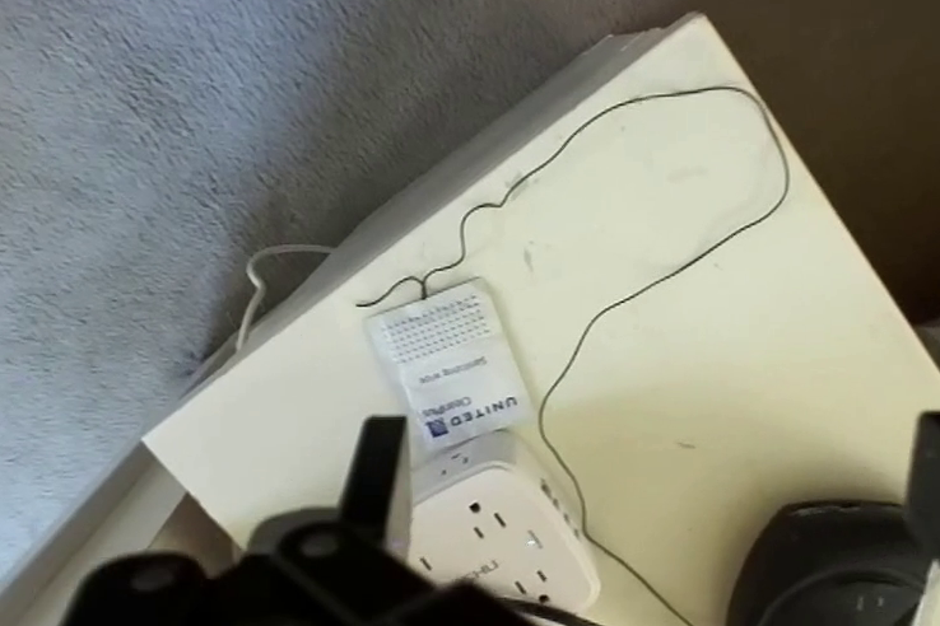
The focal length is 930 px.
Give your best guess for how wide the paper is.
A) 11.5 cm B) 6.2 cm
B
Give an estimate of the distance between the white multi-outlet power block at (503, 535) and the paper at (448, 361).
A) 4.2 cm B) 9.1 cm
B
